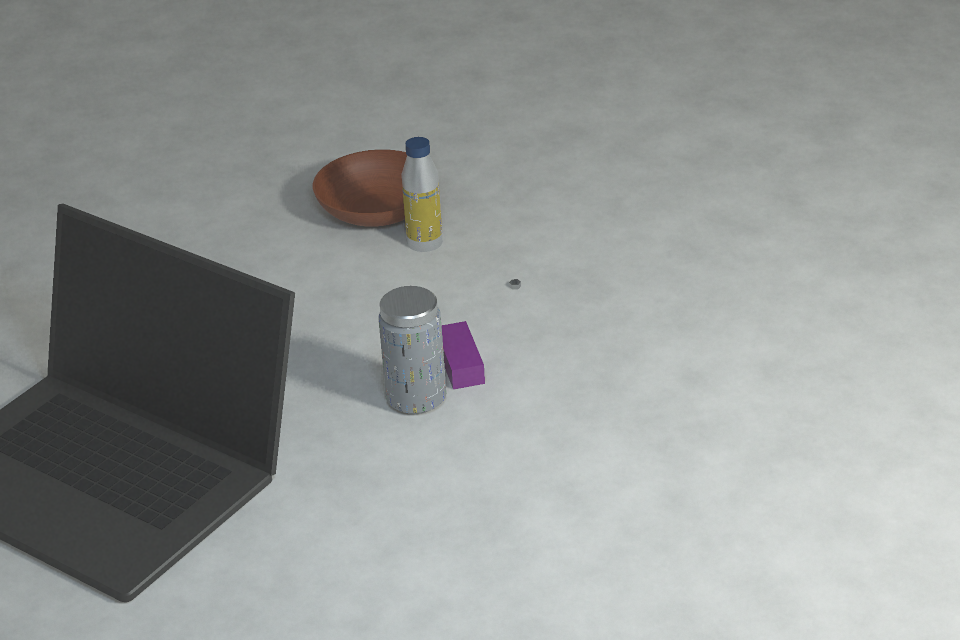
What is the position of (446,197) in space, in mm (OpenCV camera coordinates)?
(-44, -161, 2574)

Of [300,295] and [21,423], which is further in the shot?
[300,295]

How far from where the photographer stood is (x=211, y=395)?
2.130m

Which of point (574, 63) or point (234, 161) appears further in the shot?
point (574, 63)

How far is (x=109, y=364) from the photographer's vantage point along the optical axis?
2.210 m

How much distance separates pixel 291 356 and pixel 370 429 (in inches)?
6.89

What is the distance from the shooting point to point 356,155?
259.4cm

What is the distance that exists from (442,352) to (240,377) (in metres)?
0.231

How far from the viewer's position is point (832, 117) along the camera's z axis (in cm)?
269.7

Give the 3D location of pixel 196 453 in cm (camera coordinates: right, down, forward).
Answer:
(-31.0, 14.6, 214.1)

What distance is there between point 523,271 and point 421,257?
13.4 centimetres

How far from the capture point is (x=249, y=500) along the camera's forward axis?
208.7 centimetres

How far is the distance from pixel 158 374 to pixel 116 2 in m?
1.113

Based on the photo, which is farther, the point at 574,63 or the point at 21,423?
the point at 574,63

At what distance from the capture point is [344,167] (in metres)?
2.590

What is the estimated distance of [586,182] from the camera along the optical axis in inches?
101.90

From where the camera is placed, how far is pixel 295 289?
241.5cm
